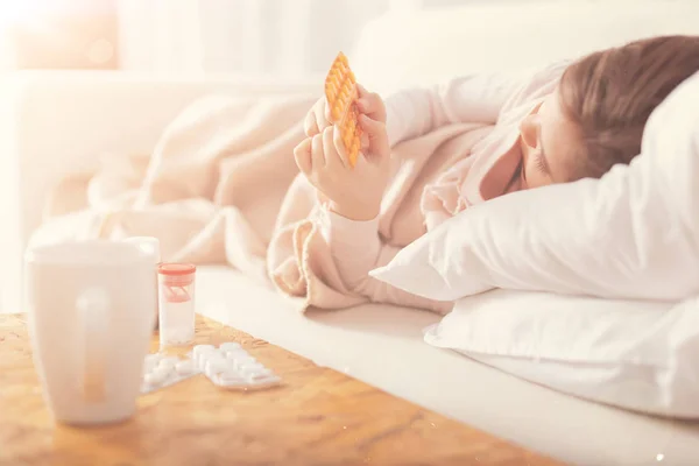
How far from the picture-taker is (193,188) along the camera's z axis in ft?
4.91

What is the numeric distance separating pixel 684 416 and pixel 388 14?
1.05m

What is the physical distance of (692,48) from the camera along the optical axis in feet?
2.49

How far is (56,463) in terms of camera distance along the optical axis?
0.50 m

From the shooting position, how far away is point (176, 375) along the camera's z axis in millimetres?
647

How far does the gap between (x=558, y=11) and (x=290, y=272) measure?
495 millimetres

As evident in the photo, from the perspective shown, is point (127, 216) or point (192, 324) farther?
point (127, 216)

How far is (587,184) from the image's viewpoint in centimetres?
72

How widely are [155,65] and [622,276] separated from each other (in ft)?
7.58

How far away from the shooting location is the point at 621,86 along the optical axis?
0.76m

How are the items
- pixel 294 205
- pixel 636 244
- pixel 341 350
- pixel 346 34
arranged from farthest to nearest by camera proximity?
pixel 346 34
pixel 294 205
pixel 341 350
pixel 636 244

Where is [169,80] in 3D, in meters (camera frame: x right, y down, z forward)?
(-0.38, -0.32, 1.77)

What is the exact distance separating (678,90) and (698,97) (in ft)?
0.13

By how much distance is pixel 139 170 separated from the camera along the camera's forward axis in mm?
1667

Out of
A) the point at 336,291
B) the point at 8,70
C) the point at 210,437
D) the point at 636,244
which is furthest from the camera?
the point at 8,70

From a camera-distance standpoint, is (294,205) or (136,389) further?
(294,205)

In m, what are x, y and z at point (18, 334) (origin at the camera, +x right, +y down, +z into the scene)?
(-0.30, 0.09, 0.77)

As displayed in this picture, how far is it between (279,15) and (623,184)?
164 centimetres

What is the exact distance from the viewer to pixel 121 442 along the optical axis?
53cm

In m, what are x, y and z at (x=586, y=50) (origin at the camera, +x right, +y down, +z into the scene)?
(0.29, -0.22, 1.03)

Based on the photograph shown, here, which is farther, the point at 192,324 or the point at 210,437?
the point at 192,324

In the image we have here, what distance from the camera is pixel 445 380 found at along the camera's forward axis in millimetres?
722

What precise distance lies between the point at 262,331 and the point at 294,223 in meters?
0.29
